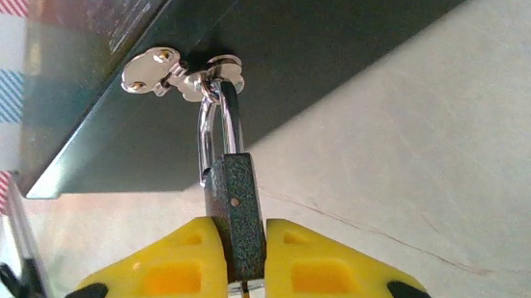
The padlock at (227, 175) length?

about 5.0 centimeters

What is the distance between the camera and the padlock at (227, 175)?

about 8.5 centimeters

